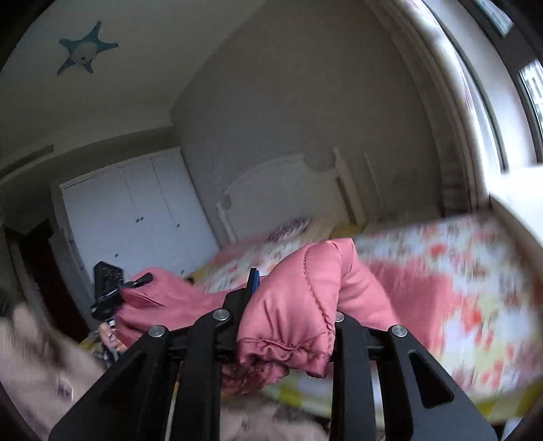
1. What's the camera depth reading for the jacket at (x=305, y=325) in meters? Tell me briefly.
0.08 meters.
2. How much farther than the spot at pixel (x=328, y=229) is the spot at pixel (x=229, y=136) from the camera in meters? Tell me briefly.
The spot at pixel (x=229, y=136) sits 0.40 meters further back.
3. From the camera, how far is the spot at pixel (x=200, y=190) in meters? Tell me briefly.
It's about 2.48 meters away.
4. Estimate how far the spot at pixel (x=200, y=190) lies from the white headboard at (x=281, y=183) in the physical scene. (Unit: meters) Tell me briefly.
Straight line: 1.23 meters.
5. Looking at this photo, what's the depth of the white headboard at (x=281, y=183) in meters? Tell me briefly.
Somewhere near 1.72 meters.
